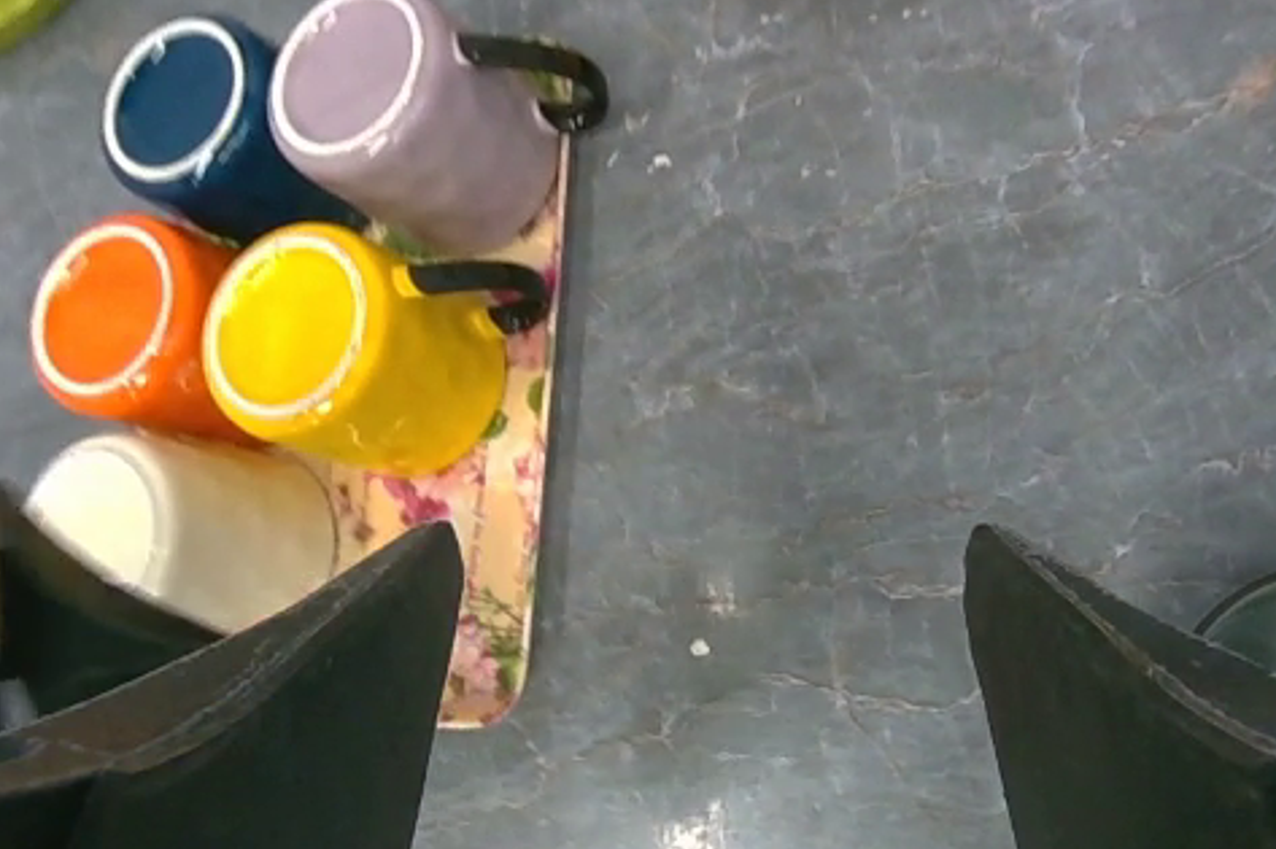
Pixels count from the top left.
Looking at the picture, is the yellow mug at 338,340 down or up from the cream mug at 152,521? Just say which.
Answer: up
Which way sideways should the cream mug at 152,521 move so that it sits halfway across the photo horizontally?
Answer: right
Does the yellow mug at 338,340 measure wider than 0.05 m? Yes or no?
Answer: yes
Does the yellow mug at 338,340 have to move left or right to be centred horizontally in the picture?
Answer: right
